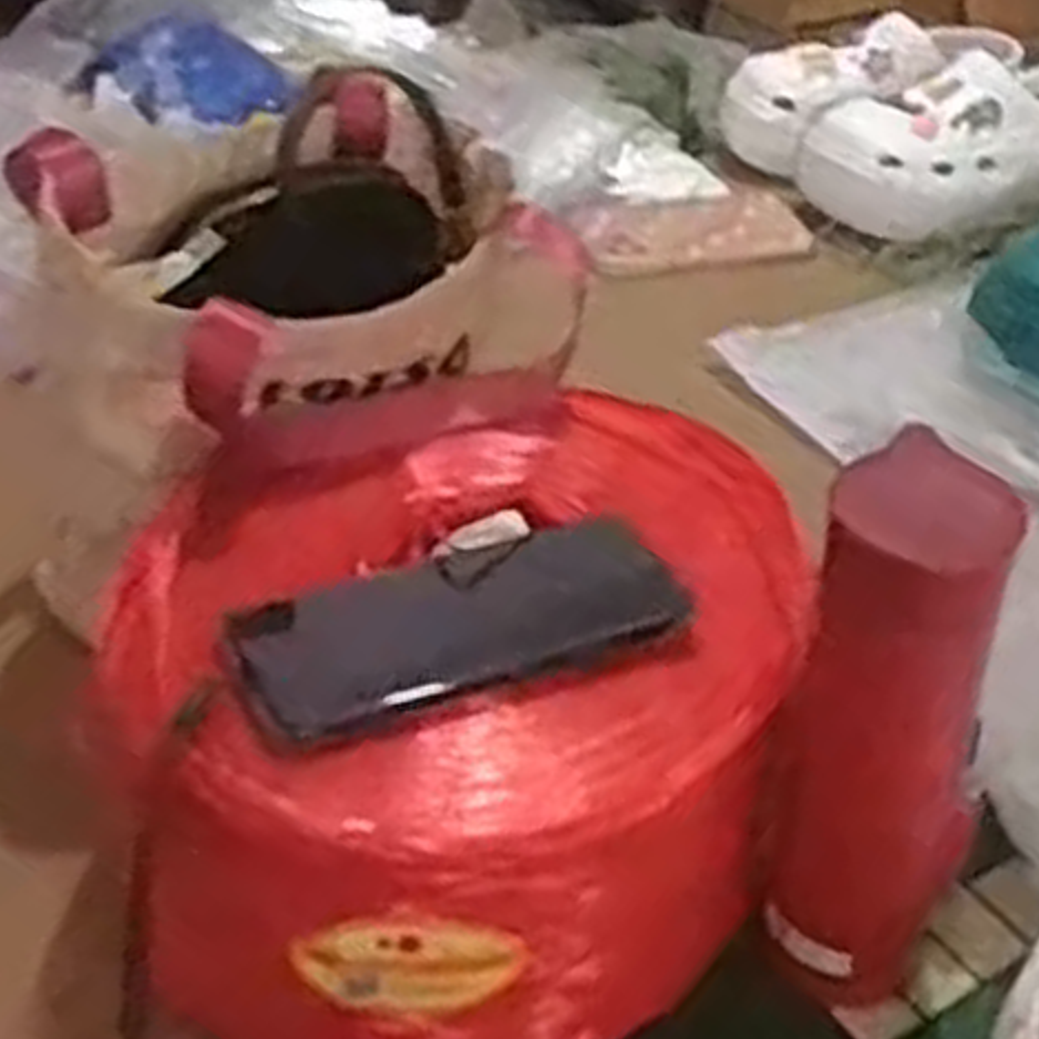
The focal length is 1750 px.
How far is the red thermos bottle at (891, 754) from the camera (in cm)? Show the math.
Edges: (933, 432), (835, 1009)
Actual span ≈ 21.8 cm
Span in the image = √((933 - 835)² + (1009 - 432)²) = 585 px
Depth = focal length × actual span / span in the image = 1750 × 21.8 / 585 = 65.2 cm
